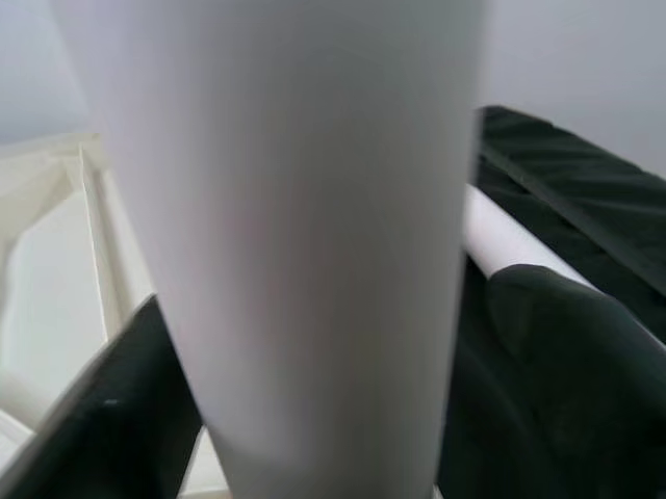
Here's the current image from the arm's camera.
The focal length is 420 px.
**does the camera sit more than 4.9 centimetres from the surface at x=246, y=452**
Yes

**Compute the depth of the surface at x=216, y=250 in camera coordinates.**
5.2 centimetres

**What depth would a depth sensor at the camera report for the surface at x=626, y=208?**
26.2 centimetres

**How far is the surface at x=581, y=347 from me, looking through this camera?**
6.8 centimetres

**How far do you reckon the surface at x=108, y=397 is from the surface at x=581, y=347?**
7.2 centimetres

**What's the depth of the surface at x=617, y=360 in this frame?**
6.3 centimetres

